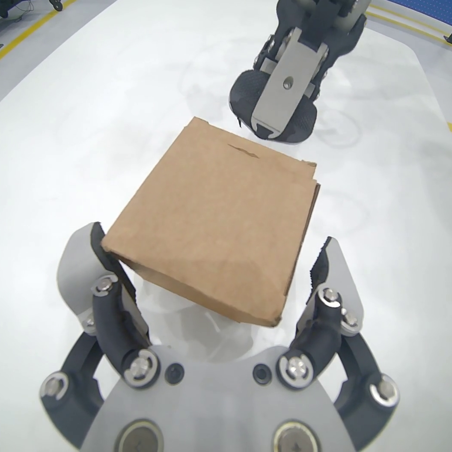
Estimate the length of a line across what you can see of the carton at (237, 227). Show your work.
Real size ≈ 8.2 cm
Edges: (138, 189), (299, 251)
Apparent size = sqrt((299 - 138)^2 + (251 - 189)^2) = 173 px
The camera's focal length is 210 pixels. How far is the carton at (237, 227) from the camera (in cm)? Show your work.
Distance = focal length * real size / apparent size = 210 * 8.2 / 173 = 10.0 cm
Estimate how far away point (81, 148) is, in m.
0.199
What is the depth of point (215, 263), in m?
0.086
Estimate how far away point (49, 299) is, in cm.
14.4
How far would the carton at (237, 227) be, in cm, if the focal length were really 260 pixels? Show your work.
Distance = focal length * real size / apparent size = 260 * 8.2 / 173 = 12.3 cm
